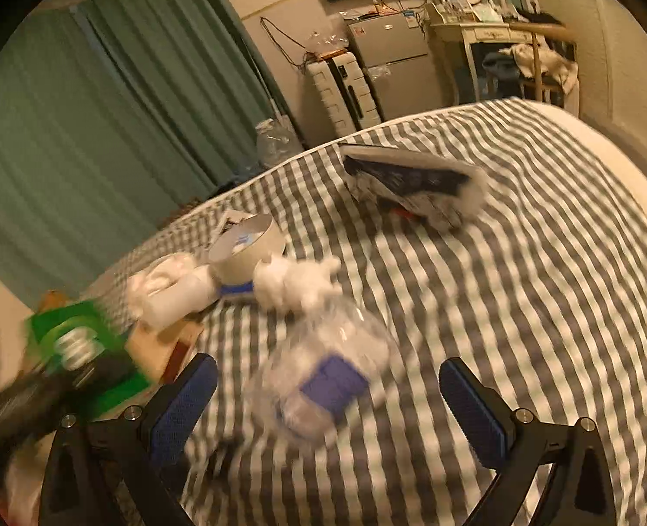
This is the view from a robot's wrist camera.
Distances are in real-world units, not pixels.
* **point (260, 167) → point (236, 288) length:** 138.6 cm
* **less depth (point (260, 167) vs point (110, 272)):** Point (110, 272)
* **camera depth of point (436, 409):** 13.5 cm
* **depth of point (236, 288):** 23.9 cm
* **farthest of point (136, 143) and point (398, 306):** Point (136, 143)
